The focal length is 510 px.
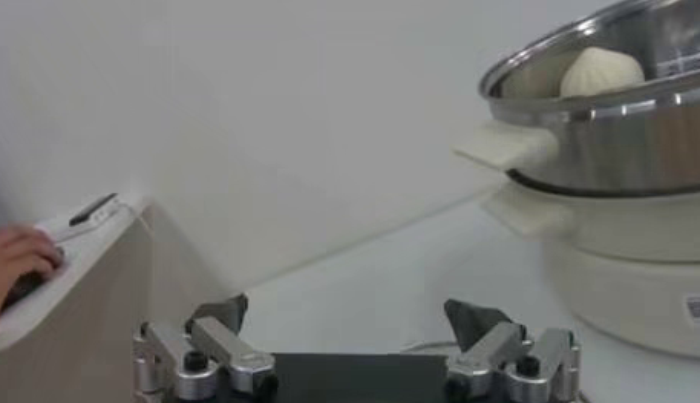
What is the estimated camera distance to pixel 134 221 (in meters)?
0.69

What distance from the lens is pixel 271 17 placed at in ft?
2.19

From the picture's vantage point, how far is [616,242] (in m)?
0.37

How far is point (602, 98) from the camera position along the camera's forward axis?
1.051ft

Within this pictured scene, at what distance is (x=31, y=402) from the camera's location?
87.1 centimetres

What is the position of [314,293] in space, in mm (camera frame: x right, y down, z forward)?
(-49, 126, 697)

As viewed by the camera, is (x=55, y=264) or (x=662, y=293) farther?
(x=55, y=264)

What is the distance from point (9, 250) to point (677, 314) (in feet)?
1.92

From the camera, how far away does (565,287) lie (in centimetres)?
45.5

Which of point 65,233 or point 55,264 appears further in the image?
point 65,233

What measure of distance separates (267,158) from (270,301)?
20.6cm

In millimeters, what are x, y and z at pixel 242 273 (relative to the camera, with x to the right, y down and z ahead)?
(-171, 114, 799)

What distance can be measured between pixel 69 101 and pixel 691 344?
76.7 cm

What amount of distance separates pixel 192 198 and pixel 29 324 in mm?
327

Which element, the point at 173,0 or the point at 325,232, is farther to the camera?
the point at 325,232

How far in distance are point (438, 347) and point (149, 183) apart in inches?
19.19

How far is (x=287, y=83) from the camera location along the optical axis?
701 millimetres

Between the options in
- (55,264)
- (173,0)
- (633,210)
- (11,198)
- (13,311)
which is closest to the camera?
(633,210)

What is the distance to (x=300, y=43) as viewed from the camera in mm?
682

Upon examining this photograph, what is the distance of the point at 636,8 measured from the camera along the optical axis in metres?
0.50

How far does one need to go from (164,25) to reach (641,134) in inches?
23.33

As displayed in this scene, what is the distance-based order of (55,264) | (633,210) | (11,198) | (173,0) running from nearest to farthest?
(633,210) < (55,264) < (173,0) < (11,198)

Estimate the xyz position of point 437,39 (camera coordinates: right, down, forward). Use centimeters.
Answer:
(11.8, -22.1, 68.3)
